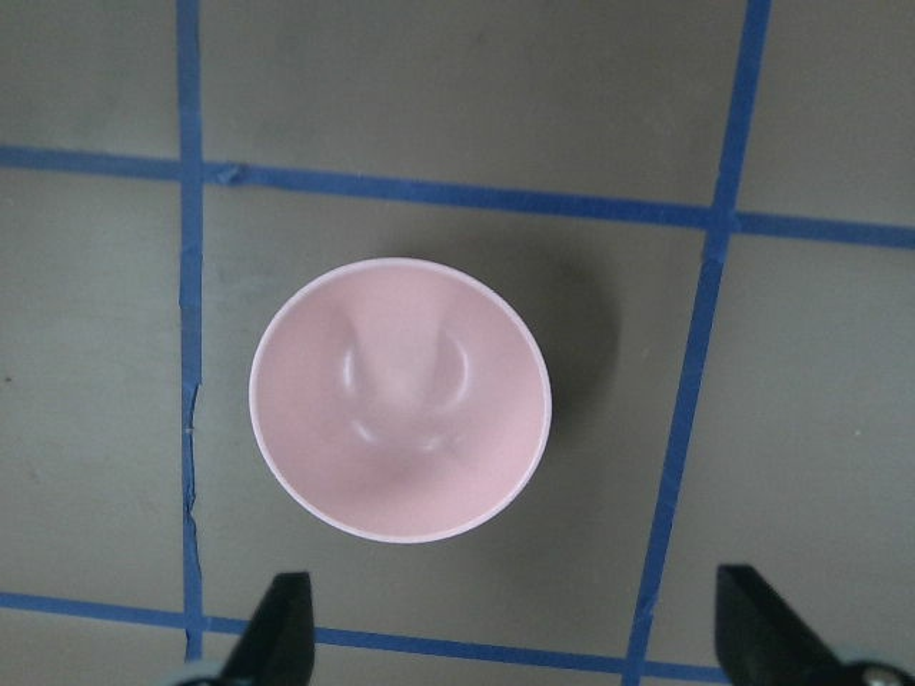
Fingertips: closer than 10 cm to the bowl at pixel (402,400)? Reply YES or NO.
NO.

